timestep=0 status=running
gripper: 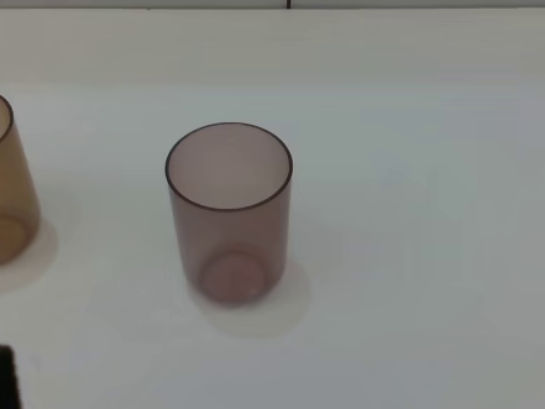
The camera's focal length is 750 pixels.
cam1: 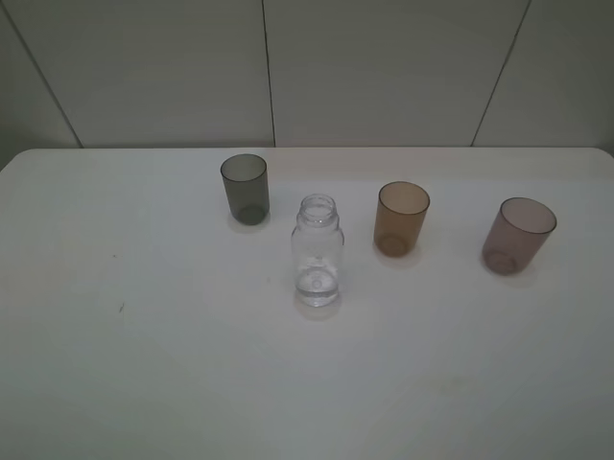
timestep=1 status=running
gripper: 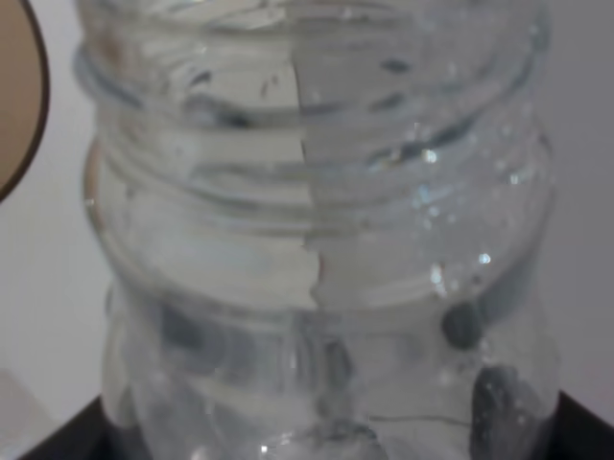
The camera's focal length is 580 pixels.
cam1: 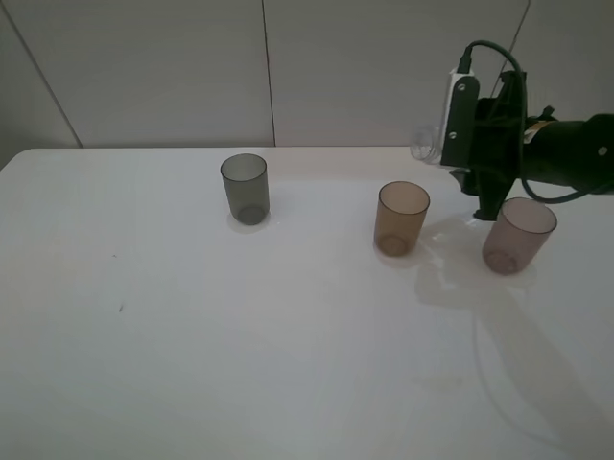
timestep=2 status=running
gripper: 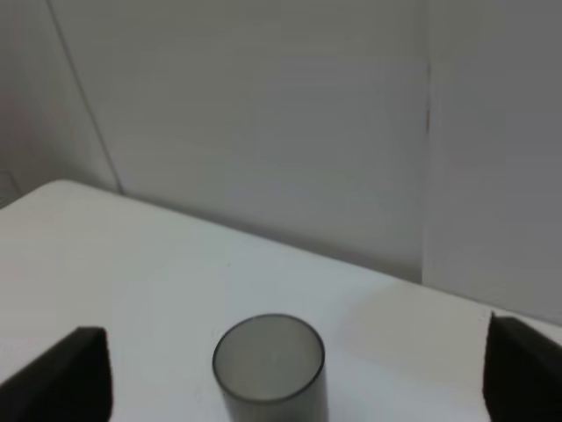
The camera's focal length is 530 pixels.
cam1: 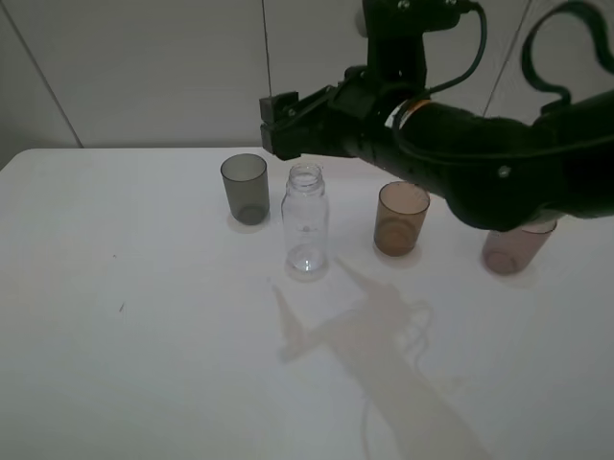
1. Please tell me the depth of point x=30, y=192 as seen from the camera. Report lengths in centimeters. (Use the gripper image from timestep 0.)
45.3 cm
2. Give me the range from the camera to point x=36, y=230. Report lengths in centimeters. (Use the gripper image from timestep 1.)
21.8 cm
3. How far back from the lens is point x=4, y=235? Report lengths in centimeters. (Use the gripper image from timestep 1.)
20.8 cm
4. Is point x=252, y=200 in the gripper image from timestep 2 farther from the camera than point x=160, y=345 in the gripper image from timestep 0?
yep
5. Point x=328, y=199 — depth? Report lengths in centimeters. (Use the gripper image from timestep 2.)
55.5 cm
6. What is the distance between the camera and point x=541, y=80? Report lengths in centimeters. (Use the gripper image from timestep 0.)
59.7 cm
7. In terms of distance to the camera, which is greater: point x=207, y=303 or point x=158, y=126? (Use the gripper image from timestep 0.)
point x=158, y=126
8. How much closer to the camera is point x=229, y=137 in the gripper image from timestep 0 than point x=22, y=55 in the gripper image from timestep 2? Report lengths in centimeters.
29.5 cm
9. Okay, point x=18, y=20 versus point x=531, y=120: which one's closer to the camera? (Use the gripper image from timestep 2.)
point x=531, y=120
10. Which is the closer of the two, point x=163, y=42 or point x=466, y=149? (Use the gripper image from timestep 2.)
point x=466, y=149
